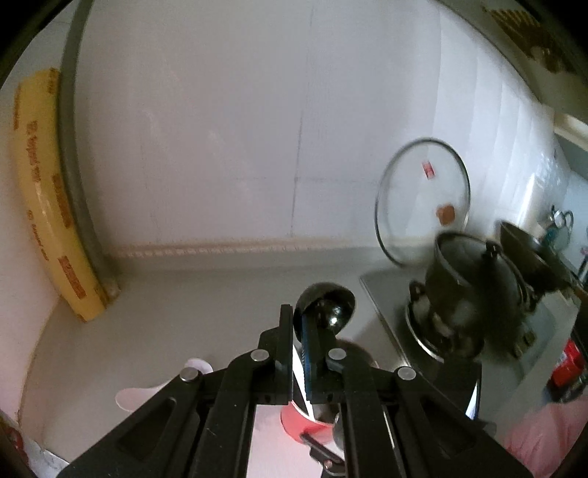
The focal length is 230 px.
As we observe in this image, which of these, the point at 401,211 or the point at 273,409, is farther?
the point at 401,211

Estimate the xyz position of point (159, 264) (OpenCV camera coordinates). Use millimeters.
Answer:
(-293, 29, 432)

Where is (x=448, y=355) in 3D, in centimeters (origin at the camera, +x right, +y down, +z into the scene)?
(27.3, 18.2, 29.4)

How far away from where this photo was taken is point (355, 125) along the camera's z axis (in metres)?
0.363

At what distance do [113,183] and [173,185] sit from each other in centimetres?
14.3

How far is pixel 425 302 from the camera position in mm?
406

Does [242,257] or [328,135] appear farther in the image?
[242,257]

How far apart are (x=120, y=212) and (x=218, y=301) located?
0.288m

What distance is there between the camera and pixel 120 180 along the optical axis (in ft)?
1.100

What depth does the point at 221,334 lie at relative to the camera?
33.7 cm

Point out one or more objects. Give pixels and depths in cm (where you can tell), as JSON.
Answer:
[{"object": "red utensil cup", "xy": [298, 423]}, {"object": "pink sleeve", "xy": [551, 434]}, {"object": "dark pot", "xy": [459, 279], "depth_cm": 24.1}, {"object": "yellow roll", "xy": [44, 206]}, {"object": "glass lid", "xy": [423, 199]}]

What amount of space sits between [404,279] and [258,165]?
0.404 meters

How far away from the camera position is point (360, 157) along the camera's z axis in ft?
1.317

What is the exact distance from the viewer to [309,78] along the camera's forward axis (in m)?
0.303

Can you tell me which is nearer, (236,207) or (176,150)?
(176,150)

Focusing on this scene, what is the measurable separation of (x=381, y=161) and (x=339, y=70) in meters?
0.202

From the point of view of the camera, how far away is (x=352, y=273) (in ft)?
1.639

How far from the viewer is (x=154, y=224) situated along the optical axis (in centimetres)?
40.5
